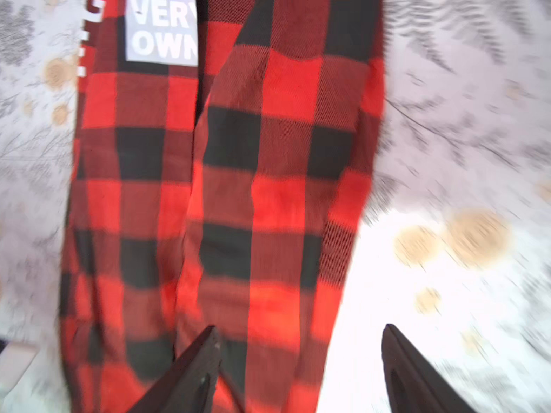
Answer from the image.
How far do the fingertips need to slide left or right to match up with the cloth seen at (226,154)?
0.052 m left or so.
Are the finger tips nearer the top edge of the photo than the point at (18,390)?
Yes.
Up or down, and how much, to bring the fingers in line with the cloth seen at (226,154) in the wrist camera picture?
Target offset 0.041 m up.
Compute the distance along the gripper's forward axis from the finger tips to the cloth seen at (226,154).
Close to 0.109 m.
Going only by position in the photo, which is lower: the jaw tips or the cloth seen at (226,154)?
The jaw tips are lower in the photo.
